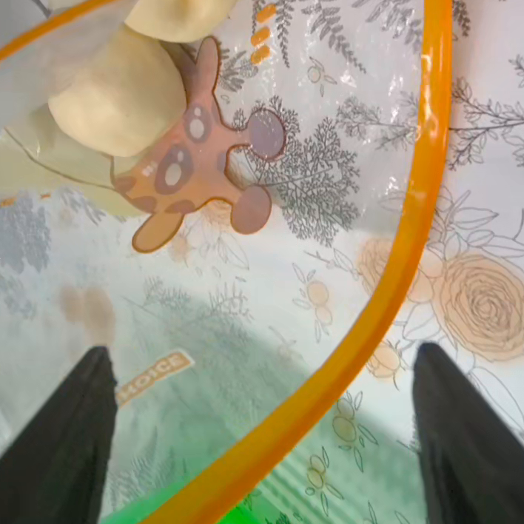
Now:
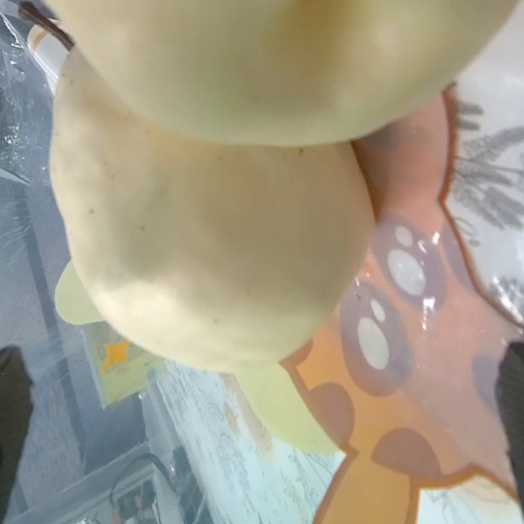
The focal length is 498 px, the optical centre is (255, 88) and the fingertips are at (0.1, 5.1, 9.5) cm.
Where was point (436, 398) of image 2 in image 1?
[201, 176]
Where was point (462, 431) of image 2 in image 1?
[210, 184]
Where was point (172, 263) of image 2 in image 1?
[114, 88]
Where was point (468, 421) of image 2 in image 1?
[213, 180]
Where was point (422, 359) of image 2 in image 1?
[197, 164]
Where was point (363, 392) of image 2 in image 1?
[162, 195]
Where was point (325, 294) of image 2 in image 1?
[167, 118]
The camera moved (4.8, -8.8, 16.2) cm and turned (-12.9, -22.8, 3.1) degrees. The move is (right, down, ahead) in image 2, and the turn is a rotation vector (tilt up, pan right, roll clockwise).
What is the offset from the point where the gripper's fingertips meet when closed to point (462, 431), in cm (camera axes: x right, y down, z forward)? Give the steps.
Same point in image 1: (210, 184)
Lens distortion: small
With the camera's turn undone = (210, 184) rotated by (12.9, 22.8, -3.1) degrees = (415, 68)
Shift in y = 68 - 431 = -363 px
Pixels from centre = 68 - 88 = -20 px
Depth = (focal length * move down - pixels from centre * move ahead) / shift = (498 * (-8.8) - (-20) * 16.2) / (-363) = (-4382.4 - (-324)) / (-363) = -4058.4 / (-363) = 11.2 cm
Right of the camera ~ 4.7 cm
Down from the camera ~ 7.2 cm
Offset = (right, down, depth) - fingertips = (4.7, 7.2, 11.2) - (0.1, 5.1, 9.5) = (4.6, 2.1, 1.7) cm
Would the fingertips close on that exact spot? no
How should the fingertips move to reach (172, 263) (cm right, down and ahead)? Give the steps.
Same point in image 1: (114, 88)
Lens distortion: small
With the camera's turn undone = (114, 88) rotated by (12.9, 22.8, -3.1) degrees = (313, -23)
Shift in y = -23 - 263 = -286 px
Pixels from centre = -23 - 88 = -111 px
Depth = (focal length * move down - pixels from centre * move ahead) / shift = (498 * (-8.8) - (-111) * 16.2) / (-286) = (-4382.4 - (-1798.2)) / (-286) = -2584.2 / (-286) = 9.0 cm
Right of the camera ~ -1.5 cm
Down from the camera ~ 3.0 cm
Offset = (right, down, depth) - fingertips = (-1.5, 3.0, 9.0) - (0.1, 5.1, 9.5) = (-1.6, -2.1, -0.5) cm
Would the fingertips close on that exact spot? no
